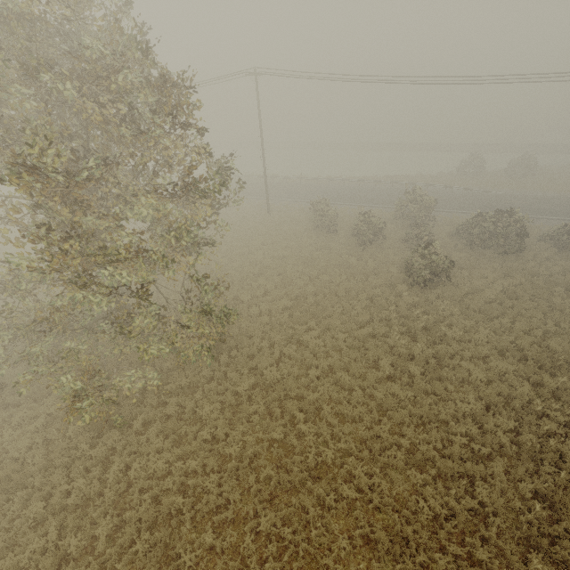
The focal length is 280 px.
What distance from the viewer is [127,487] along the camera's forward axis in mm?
9531

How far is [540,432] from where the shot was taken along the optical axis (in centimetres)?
1025

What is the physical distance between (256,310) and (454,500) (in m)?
11.4

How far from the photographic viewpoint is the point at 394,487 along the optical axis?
30.2 feet

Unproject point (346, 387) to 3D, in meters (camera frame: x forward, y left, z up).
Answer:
(12.16, -2.60, -4.39)

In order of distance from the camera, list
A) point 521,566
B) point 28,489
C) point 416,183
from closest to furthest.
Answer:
point 521,566 → point 28,489 → point 416,183

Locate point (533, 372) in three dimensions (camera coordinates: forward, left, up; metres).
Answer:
(12.14, -10.60, -3.74)

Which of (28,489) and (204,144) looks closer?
(204,144)

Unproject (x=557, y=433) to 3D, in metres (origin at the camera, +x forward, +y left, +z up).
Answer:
(10.38, -9.91, -5.40)

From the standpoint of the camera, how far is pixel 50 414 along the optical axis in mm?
11914

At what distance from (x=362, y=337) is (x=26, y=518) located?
13.9m

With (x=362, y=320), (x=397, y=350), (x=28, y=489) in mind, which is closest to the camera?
(x=28, y=489)

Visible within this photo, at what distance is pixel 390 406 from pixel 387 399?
30 centimetres

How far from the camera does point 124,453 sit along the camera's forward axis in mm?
10055

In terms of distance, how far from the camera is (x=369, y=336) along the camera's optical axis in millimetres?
14469

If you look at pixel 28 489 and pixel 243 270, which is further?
pixel 243 270

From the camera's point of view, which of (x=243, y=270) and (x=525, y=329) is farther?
(x=243, y=270)

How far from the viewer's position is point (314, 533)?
8.15 m

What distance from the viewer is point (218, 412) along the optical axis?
37.3 ft
